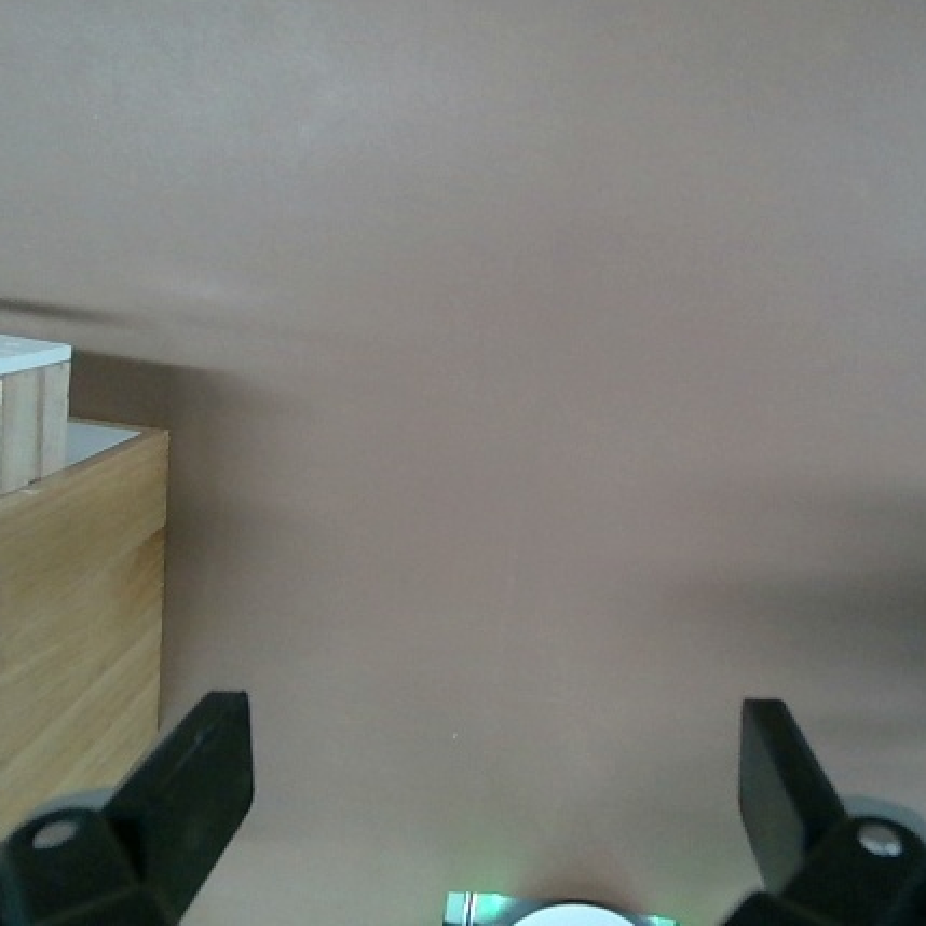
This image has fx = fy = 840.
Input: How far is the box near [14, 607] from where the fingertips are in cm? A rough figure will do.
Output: 40 cm
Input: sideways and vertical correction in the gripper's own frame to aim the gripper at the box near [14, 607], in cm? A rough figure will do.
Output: left 28 cm, down 8 cm
